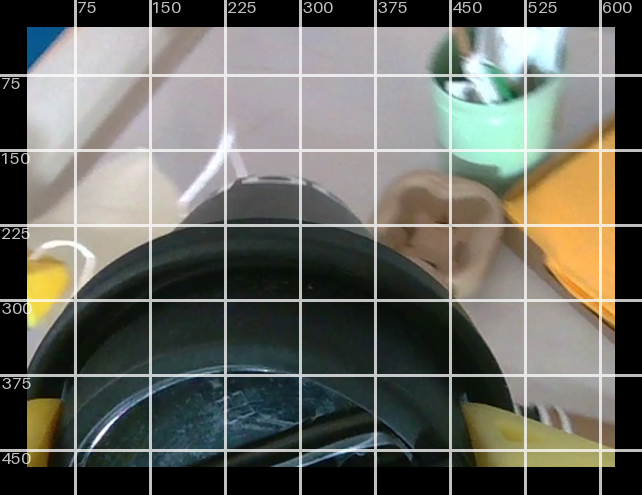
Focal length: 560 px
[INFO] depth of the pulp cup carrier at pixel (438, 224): 548 millimeters
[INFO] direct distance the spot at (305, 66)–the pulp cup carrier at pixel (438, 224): 323 millimeters
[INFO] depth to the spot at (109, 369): 76 millimeters
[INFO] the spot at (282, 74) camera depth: 749 millimeters
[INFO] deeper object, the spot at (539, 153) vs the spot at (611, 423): The spot at (539, 153)
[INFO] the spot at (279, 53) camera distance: 769 millimeters
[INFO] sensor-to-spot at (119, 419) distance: 76 millimeters
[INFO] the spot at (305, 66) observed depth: 745 millimeters
